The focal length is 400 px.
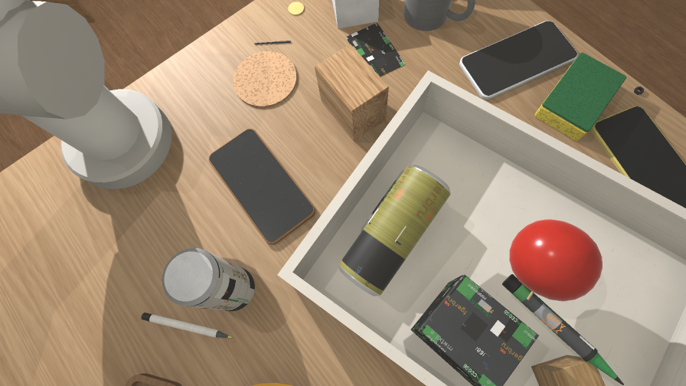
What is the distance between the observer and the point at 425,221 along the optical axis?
39.7cm

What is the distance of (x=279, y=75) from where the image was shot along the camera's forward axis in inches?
22.88

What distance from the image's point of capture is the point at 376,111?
0.51 m

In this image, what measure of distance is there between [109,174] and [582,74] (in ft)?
2.05

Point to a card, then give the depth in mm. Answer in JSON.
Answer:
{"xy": [376, 49], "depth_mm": 590}

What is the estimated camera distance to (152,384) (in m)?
0.45

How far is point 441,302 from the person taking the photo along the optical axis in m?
0.40

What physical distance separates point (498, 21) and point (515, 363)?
0.47 m

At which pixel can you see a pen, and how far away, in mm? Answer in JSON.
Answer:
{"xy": [184, 325], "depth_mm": 472}

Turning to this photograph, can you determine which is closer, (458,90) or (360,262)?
(360,262)

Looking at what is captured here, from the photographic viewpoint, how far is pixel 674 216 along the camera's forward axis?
1.378ft

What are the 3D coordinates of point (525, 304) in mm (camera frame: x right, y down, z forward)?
(187, 114, 408)

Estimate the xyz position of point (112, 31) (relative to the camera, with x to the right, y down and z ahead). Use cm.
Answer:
(-95.4, -66.9, 165.1)

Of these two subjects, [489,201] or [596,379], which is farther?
[489,201]

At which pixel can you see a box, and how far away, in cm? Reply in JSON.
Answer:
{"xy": [475, 333], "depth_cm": 38.0}

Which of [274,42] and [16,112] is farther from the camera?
[274,42]

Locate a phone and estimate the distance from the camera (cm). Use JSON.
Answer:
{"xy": [517, 59], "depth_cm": 56.2}

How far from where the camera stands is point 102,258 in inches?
20.21

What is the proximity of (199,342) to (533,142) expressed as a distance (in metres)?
0.46

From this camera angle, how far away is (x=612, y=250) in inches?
18.81

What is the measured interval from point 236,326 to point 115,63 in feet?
5.00
